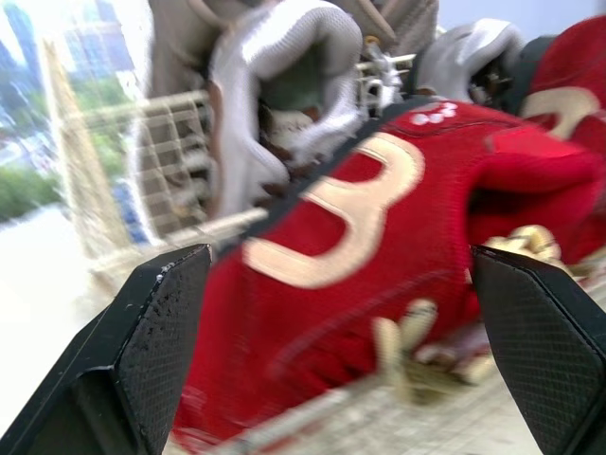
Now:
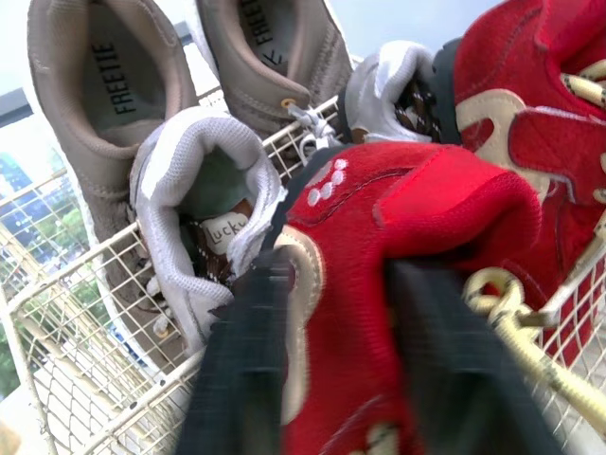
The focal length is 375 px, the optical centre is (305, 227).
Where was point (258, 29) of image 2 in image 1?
out of view
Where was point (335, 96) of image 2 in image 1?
[412, 54]
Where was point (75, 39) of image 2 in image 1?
out of view
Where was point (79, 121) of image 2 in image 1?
out of view
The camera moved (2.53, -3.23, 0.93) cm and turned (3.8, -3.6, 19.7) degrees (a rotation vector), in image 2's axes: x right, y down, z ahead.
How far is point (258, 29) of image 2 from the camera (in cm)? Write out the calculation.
Same point in image 1: out of view, so can't triangulate
Depth by eye: about 21.1 cm
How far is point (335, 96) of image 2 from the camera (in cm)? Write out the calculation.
Same point in image 1: (412, 54)
Lens distortion: small
With the camera's turn undone = (412, 54) rotated by (-3.8, 3.6, -19.7) degrees = (374, 51)
Disparity in y = 51 - 96 = -45 px
Pixels from centre = 51 - 227 = -176 px
Depth = (focal length * move down - pixels from centre * move ahead) / disparity = (375 * (-3.23) - (-176) * 0.93) / (-45) = (-1211.25 - (-163.68)) / (-45) = -1047.57 / (-45) = 23.3 cm
